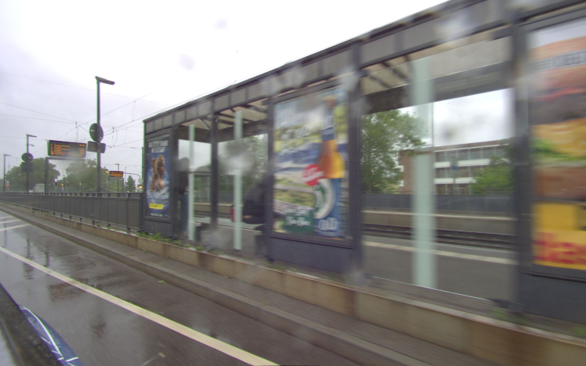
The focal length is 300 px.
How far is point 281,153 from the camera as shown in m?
4.03

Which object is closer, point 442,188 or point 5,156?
point 442,188

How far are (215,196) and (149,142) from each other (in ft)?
9.67

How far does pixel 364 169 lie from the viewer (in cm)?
3534

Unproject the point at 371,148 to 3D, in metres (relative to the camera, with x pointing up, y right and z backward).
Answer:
(3.03, 7.85, -28.83)

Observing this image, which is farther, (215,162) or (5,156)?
(5,156)

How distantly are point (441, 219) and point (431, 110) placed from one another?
0.95 meters

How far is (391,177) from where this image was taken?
35.3m

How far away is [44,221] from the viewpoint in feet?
44.2

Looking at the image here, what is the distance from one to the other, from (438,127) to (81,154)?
61.5 feet

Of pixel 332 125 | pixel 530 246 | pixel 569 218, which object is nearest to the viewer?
pixel 332 125

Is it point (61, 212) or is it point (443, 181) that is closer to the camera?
point (443, 181)

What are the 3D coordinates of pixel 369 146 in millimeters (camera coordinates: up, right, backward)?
(3330, 7742, -29214)

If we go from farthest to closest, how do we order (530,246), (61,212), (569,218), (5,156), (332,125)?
(5,156), (61,212), (569,218), (530,246), (332,125)

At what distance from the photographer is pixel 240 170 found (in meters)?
4.66

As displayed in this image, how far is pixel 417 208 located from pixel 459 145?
2.13ft

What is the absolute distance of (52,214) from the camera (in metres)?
13.5

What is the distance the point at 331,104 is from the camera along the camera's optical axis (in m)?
3.53

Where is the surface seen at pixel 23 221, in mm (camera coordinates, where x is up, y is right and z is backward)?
(-1905, -13217, -15203)

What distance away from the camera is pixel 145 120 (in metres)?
6.82

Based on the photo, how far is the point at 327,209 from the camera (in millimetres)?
3500

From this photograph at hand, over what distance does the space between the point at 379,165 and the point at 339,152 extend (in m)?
30.9

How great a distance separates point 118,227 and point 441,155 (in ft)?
27.1
